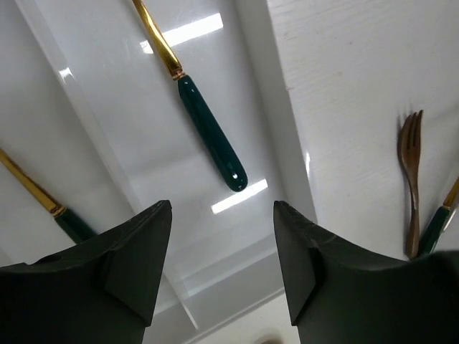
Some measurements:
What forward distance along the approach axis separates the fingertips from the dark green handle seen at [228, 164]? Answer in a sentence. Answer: The forward distance from the fingertips along the approach axis to the dark green handle seen at [228, 164] is 38 mm.
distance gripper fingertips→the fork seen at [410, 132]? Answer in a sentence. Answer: The distance separating the fork seen at [410, 132] from the fingertips is 195 mm.
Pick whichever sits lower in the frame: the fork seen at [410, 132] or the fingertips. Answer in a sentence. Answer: In the frame, the fingertips appear lower than the fork seen at [410, 132].
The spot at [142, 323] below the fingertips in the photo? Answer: Yes.
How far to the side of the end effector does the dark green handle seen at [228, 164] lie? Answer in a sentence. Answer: Measured sideways from the fingers, the position of the dark green handle seen at [228, 164] is 4 mm to the right.
